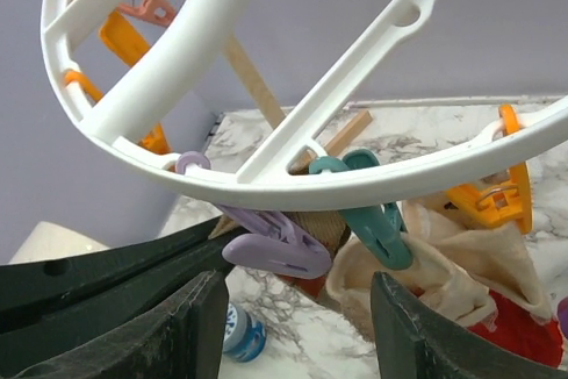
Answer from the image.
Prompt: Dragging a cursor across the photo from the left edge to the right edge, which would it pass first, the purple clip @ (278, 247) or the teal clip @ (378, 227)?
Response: the purple clip

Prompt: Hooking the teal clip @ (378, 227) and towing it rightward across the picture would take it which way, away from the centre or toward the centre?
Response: away from the centre

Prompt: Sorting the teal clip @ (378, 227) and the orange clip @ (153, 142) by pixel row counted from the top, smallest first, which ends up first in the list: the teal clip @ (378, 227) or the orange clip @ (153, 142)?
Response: the orange clip

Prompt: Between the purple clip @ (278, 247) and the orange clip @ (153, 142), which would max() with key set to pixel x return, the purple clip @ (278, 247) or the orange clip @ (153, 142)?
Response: the purple clip

